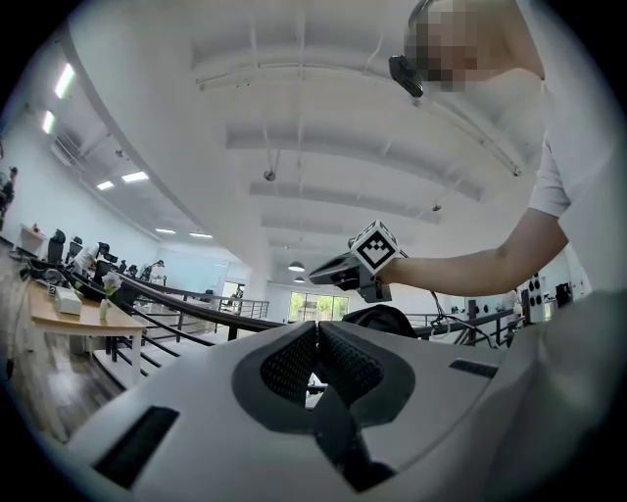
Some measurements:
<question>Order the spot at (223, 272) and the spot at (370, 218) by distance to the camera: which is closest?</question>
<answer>the spot at (370, 218)</answer>
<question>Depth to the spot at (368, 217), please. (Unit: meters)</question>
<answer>~4.25 m</answer>
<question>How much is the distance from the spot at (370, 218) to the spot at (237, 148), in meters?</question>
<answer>~3.81 m</answer>
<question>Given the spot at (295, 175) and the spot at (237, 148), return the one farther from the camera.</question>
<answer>the spot at (295, 175)</answer>
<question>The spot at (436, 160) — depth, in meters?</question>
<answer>~2.07 m</answer>
